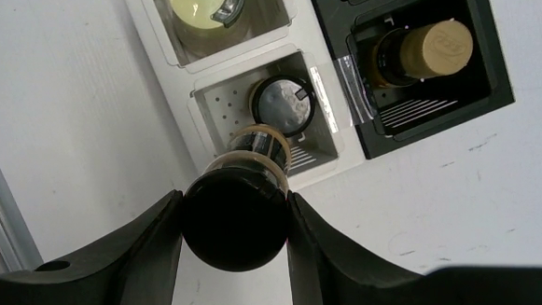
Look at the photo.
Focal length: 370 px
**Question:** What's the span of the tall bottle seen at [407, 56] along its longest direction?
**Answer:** 6.6 cm.

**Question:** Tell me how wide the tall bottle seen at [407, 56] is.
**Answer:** 2.8 cm.

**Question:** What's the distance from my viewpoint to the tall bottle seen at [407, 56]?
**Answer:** 20.3 cm.

